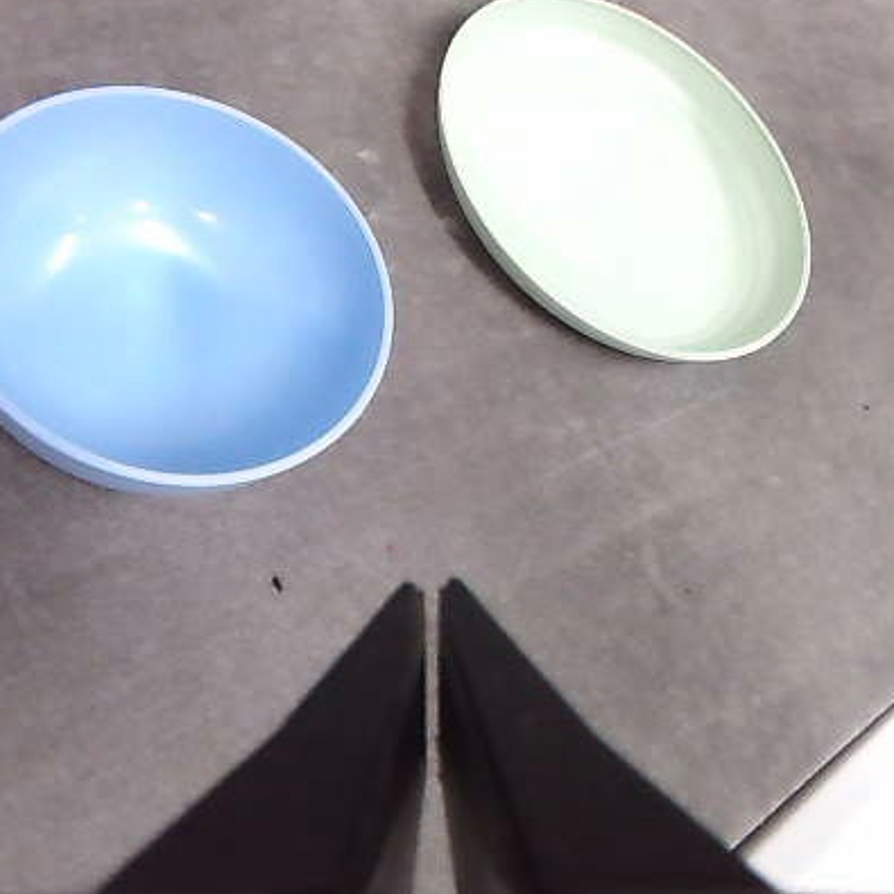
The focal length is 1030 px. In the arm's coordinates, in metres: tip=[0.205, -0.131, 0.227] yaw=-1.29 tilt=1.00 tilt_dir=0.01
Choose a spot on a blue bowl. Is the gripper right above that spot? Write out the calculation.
Blue bowl: at (161, 290)
Spot straight below the gripper: (149, 860)
Gap right in the picture ≈ -0.026 m
Gap up in the picture ≈ 0.174 m
Picture right, in the arm's axes = (cos(yaw), sin(yaw)) = (cos(-1.29), sin(-1.29)) = (0.277, -0.961)
Picture up, in the arm's axes = (-sin(yaw), cos(yaw)) = (0.961, 0.277)
Move = gap right · picture right + gap up · picture up = -0.026 · (0.277, -0.961) + 0.174 · (0.961, 0.277) = (0.160, 0.073) m
Goal = tip + move = (0.205, -0.131) + (0.160, 0.073) = (0.365, -0.058) m
Length of the move = √(0.160² + 0.073²) = 0.176 m
Lined up (within 0.02 m)? 0.176 ≥ 0.02, so no
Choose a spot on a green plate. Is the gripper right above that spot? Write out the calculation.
Green plate: at (625, 184)
Spot straight below the gripper: (149, 860)
Gap right in the picture ≈ 0.179 m
Gap up in the picture ≈ 0.304 m
Picture right, in the arm's axes = (cos(yaw), sin(yaw)) = (cos(-1.29), sin(-1.29)) = (0.277, -0.961)
Picture up, in the arm's axes = (-sin(yaw), cos(yaw)) = (0.961, 0.277)
Move = gap right · picture right + gap up · picture up = 0.179 · (0.277, -0.961) + 0.304 · (0.961, 0.277) = (0.342, -0.088) m
Goal = tip + move = (0.205, -0.131) + (0.342, -0.088) = (0.547, -0.219) m
Length of the move = √(0.342² + (-0.088)²) = 0.353 m
Lined up (within 0.02 m)? 0.353 ≥ 0.02, so no
